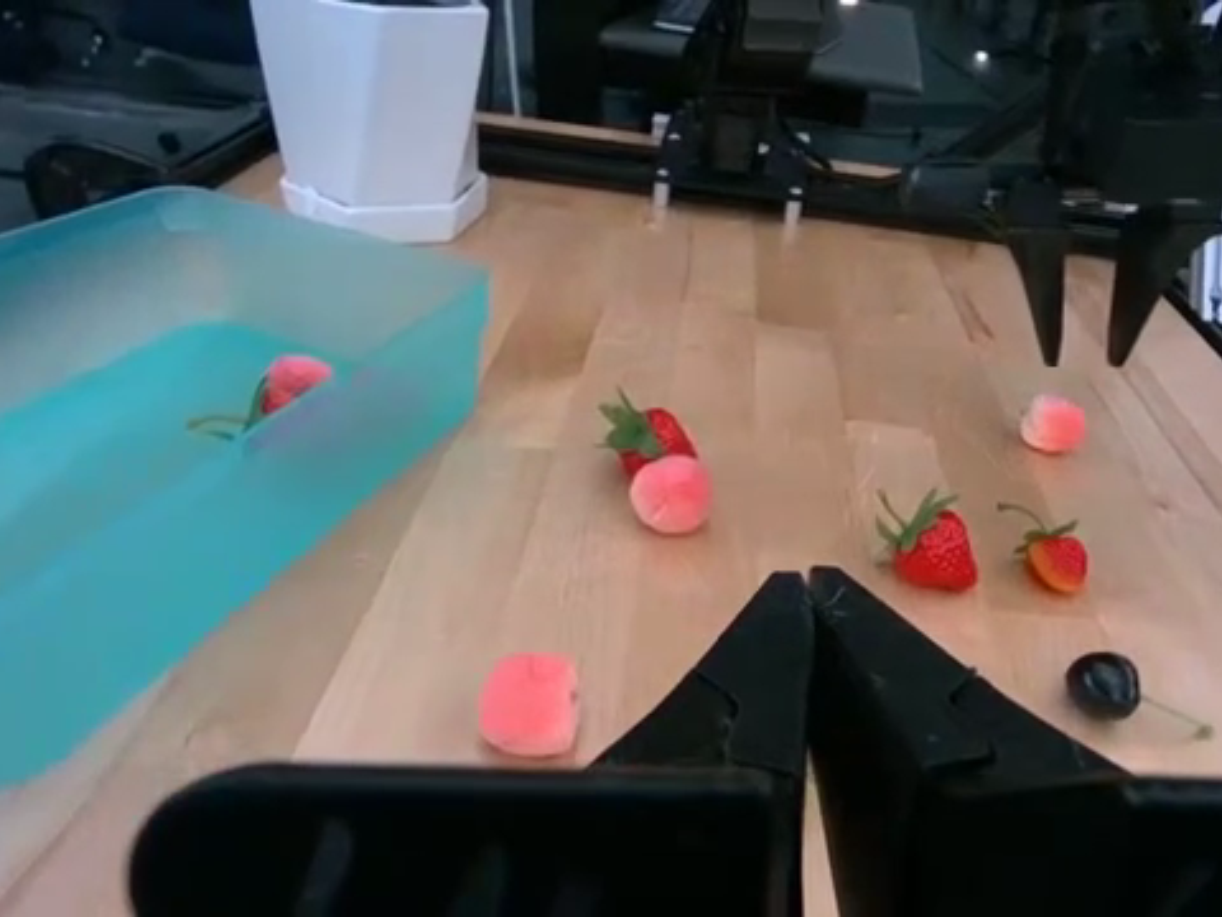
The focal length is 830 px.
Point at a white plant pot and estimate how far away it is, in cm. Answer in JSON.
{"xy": [370, 64], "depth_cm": 46.1}
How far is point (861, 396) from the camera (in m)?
0.464
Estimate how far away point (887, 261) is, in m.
0.634
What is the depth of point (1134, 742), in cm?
29.1
